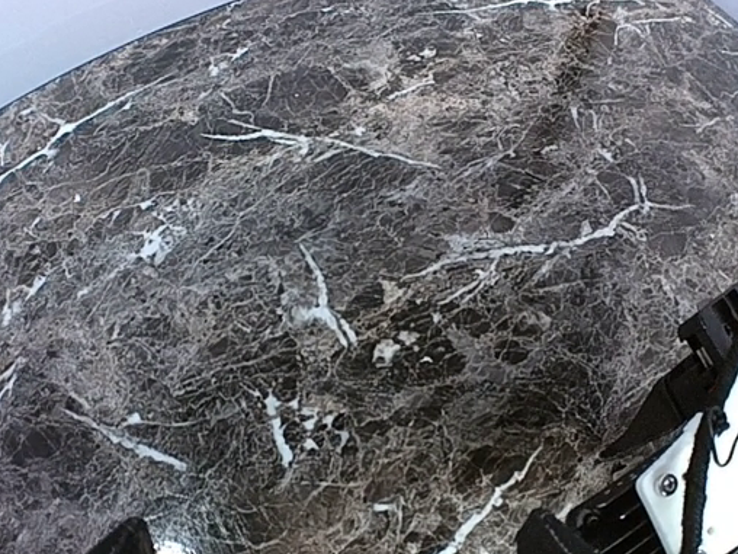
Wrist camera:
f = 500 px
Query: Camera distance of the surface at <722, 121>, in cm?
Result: 36.4 cm
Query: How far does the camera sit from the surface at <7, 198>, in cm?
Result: 31.7 cm
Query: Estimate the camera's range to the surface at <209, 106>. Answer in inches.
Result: 13.9 in
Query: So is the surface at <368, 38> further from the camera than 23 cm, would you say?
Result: Yes
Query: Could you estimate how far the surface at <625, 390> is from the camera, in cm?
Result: 25.6 cm
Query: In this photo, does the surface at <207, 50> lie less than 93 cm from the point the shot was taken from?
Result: Yes
